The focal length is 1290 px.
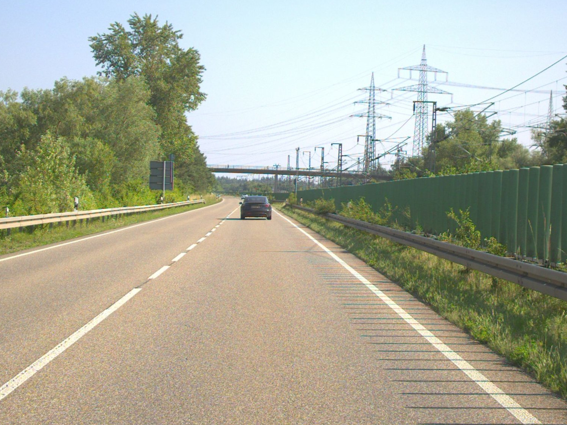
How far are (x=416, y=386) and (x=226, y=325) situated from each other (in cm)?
482

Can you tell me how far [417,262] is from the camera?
85.2ft

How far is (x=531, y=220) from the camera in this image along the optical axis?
17.8 meters

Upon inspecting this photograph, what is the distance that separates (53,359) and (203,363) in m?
1.33

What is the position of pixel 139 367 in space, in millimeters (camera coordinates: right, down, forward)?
(-1224, 1317, 11035)

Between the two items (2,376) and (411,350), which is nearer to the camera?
(2,376)

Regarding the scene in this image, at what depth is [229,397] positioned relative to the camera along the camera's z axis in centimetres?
954

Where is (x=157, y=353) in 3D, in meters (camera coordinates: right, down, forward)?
(-1.18, 1.31, 12.12)

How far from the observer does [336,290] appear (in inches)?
799

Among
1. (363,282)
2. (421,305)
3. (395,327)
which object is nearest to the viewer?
(395,327)

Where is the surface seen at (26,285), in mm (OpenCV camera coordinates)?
(-4114, 1157, 20689)

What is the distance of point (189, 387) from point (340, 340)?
143 inches

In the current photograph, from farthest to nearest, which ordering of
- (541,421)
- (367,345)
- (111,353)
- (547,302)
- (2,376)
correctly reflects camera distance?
1. (547,302)
2. (367,345)
3. (111,353)
4. (2,376)
5. (541,421)

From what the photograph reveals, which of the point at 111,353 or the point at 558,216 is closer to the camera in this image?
the point at 111,353

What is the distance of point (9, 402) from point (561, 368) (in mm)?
4548

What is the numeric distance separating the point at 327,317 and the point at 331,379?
539 cm

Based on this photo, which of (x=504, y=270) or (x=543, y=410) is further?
(x=504, y=270)

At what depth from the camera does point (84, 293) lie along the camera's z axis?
19.2 meters

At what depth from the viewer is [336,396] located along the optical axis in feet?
31.7

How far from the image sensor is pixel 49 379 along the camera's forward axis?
1030cm

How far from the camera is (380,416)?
28.9 feet

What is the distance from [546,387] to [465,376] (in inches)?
32.1

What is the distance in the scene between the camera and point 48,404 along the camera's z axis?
9.15 meters
